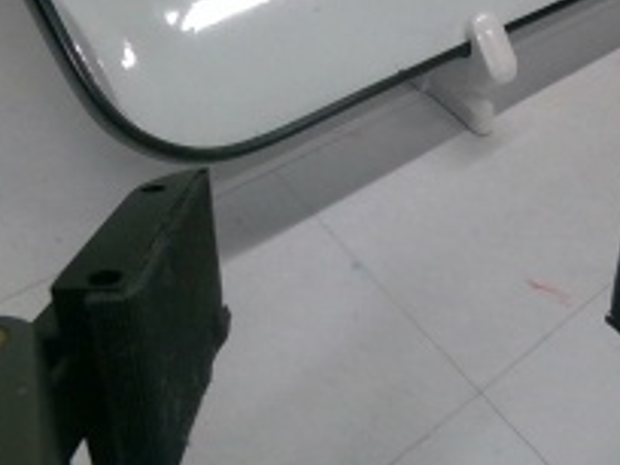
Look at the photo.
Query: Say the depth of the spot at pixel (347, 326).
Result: The distance from the camera to the spot at pixel (347, 326) is 177 mm.
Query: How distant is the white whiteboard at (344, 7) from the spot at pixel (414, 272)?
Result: The actual distance between the spot at pixel (414, 272) and the white whiteboard at (344, 7) is close to 77 mm.
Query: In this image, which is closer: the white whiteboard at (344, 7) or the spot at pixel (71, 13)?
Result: Between the white whiteboard at (344, 7) and the spot at pixel (71, 13), the one more in the foreground is the spot at pixel (71, 13).
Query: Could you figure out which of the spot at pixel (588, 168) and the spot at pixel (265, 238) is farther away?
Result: Of the spot at pixel (588, 168) and the spot at pixel (265, 238), the one farther from the camera is the spot at pixel (588, 168).
